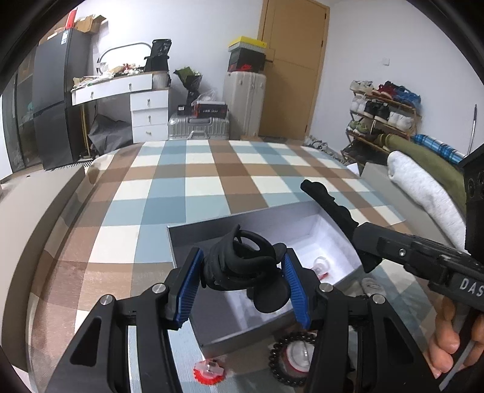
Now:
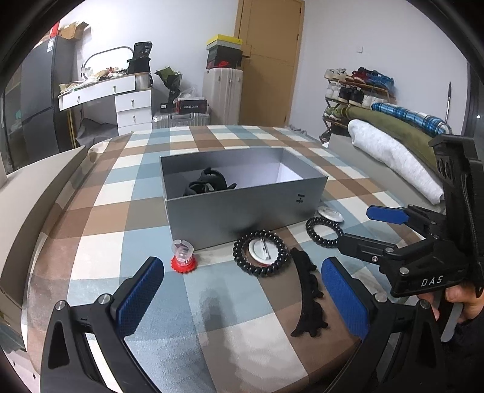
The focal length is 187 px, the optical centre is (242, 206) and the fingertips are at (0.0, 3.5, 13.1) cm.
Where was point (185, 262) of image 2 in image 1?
[212, 375]
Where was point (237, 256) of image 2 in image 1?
[272, 364]
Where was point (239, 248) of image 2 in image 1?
[276, 353]
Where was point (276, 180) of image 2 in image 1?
[311, 231]
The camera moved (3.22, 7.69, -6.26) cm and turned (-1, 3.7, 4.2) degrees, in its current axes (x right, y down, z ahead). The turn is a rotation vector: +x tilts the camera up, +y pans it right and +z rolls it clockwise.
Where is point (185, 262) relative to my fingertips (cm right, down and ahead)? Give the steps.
Match in image 1: (212, 375)
Lens distortion: too large to triangulate
Depth ≈ 15.6 cm
Right of the camera ≈ -5.1 cm
Down from the camera ≈ 4.9 cm
Offset = (right, down, depth) - fingertips = (-5.1, 4.9, 15.6) - (0.0, 3.5, 13.1) = (-5.1, 1.4, 2.5) cm
Between the fingers? no
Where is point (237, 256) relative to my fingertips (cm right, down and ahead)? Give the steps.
Match in image 1: (272, 364)
Lens distortion: too large to triangulate
Depth ≈ 17.2 cm
Right of the camera = (x - centre x) * depth / focal length = (237 - 242) * 17.2 / 187 = -0.5 cm
Down from the camera = (y - centre y) * depth / focal length = (256 - 206) * 17.2 / 187 = 4.6 cm
Offset = (right, down, depth) - fingertips = (-0.5, 4.6, 17.2) - (0.0, 3.5, 13.1) = (-0.5, 1.1, 4.1) cm
Between the fingers? no
